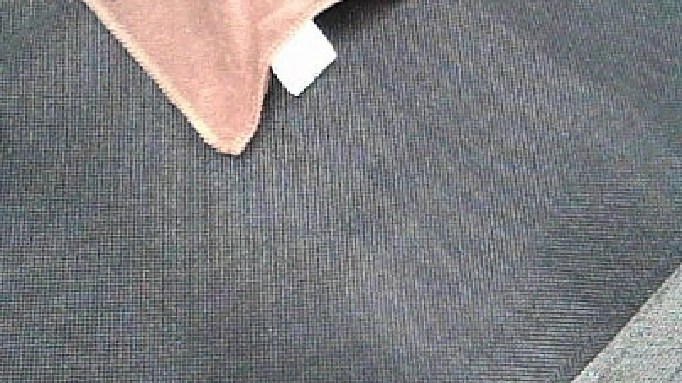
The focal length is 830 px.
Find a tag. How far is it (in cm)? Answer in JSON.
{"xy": [303, 58], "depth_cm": 37.6}
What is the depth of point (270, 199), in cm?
36.4
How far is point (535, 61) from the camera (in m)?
0.383
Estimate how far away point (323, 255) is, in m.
0.355
